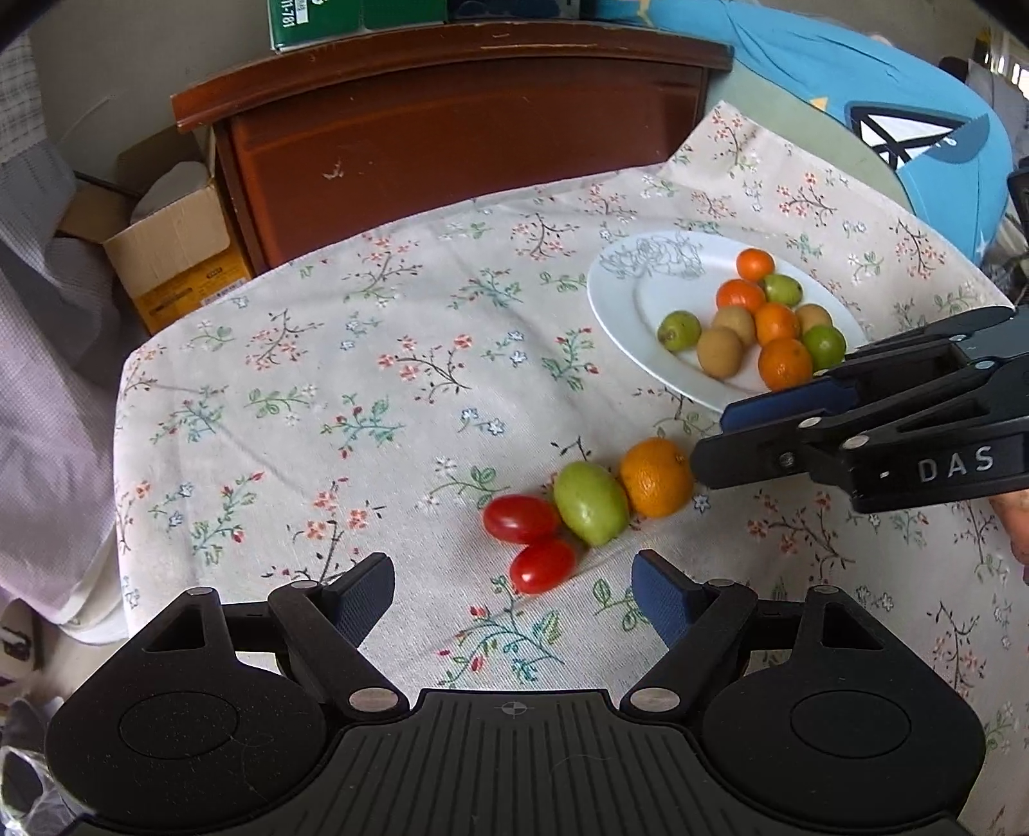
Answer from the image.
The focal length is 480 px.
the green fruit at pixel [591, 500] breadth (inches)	1.1
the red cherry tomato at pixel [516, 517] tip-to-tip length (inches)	1.2
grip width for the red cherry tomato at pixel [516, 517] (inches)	0.8
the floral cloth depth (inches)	10.3
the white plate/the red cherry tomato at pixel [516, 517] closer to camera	red cherry tomato
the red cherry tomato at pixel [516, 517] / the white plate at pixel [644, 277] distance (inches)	8.1
